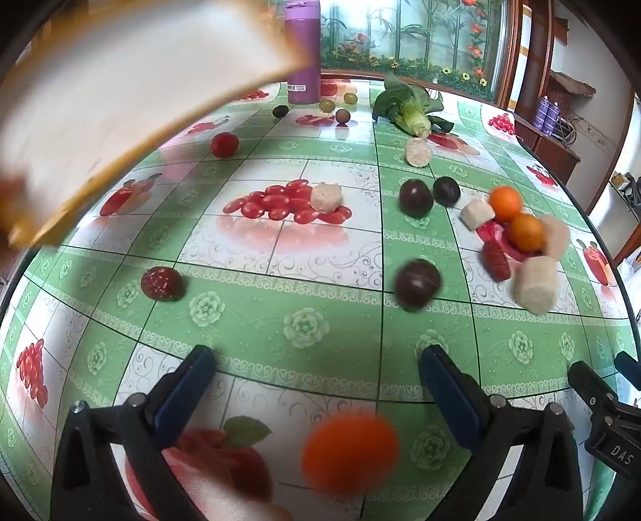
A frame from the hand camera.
viewer distance to pixel (156, 188) (centimeters):
20.7
closer: pixel (147, 290) or pixel (341, 122):
pixel (147, 290)
pixel (484, 114) depth from viewpoint (centimeters):
35.3
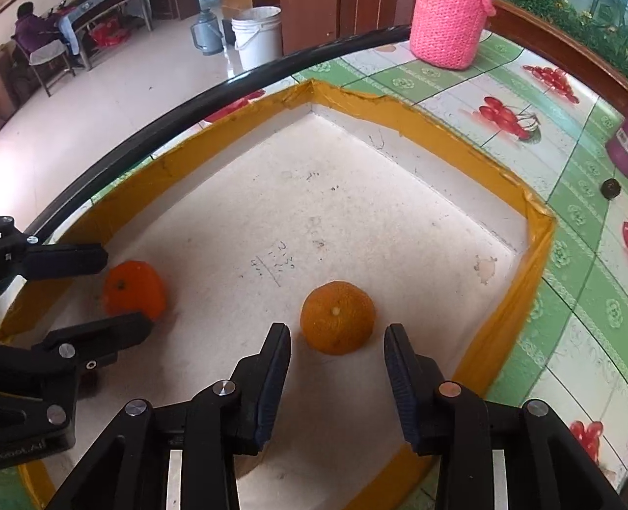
viewer distance to pixel (529, 196) (centimeters):
12.4
closer: pixel (511, 357) or pixel (113, 255):
pixel (511, 357)
pixel (258, 23) depth from viewpoint (centimeters):
126.9
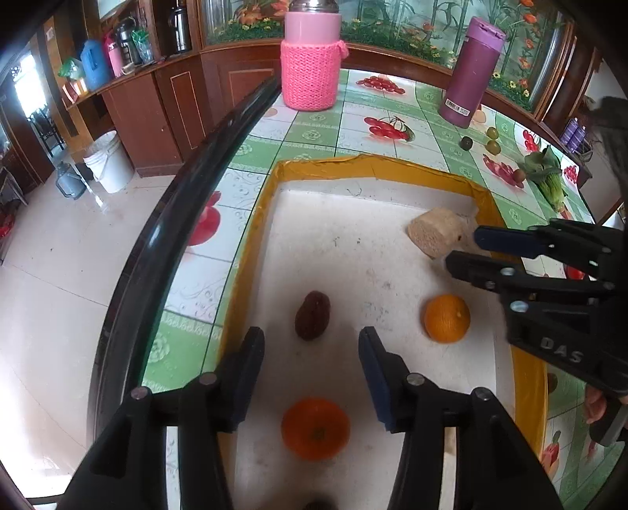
viewer distance to pixel (387, 145) (centimeters):
24.3
closer: pixel (409, 203) or pixel (485, 368):
pixel (485, 368)
pixel (228, 197) depth from viewpoint (centimeters):
19.2
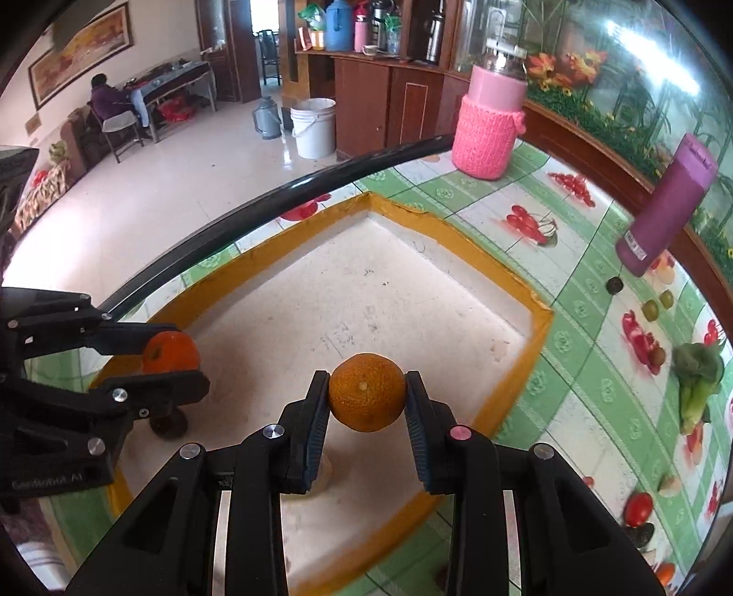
viewer distance to pixel (300, 165) (centimeters):
164.6
closer: pixel (258, 372) or pixel (378, 289):
pixel (258, 372)
pixel (381, 229) depth from viewpoint (centimeters):
24.5
